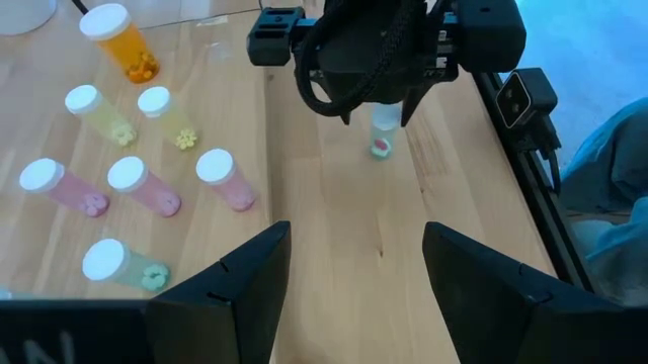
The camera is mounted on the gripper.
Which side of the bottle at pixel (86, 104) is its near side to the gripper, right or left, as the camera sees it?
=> Right.
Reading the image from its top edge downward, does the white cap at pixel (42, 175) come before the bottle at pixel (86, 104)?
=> No.
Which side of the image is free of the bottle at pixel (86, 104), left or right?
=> Right.
